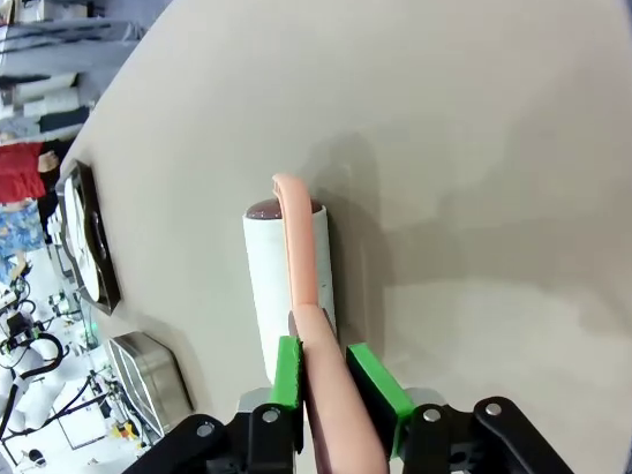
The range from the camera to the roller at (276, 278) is 21.2 cm.
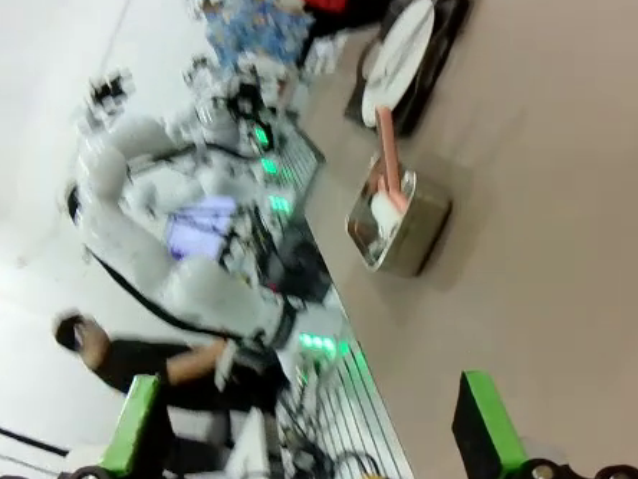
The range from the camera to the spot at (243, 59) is 325.4 cm.
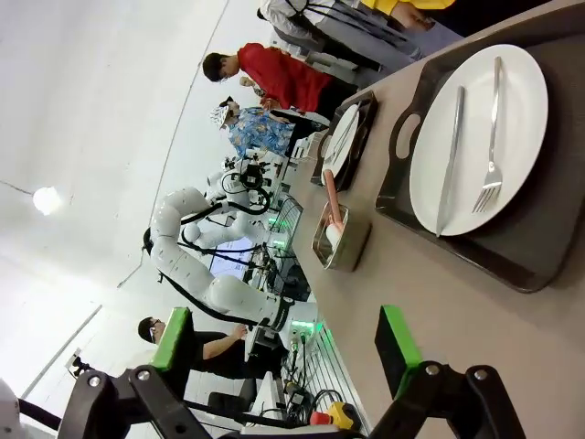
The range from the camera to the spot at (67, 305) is 331.0 cm.
